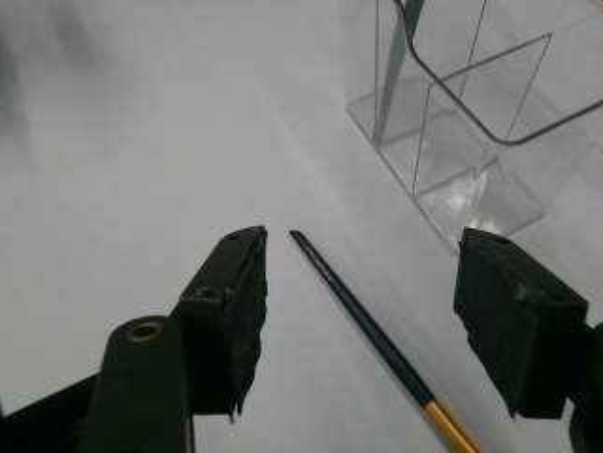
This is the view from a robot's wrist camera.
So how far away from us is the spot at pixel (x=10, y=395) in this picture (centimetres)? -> about 20.8 centimetres
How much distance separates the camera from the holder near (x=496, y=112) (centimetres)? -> about 18.8 centimetres
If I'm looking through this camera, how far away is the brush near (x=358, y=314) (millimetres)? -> about 195 millimetres
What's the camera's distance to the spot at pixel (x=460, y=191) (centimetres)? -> about 17.2 centimetres
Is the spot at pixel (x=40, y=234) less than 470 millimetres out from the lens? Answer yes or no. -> yes
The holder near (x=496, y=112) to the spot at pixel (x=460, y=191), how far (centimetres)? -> about 4.8 centimetres
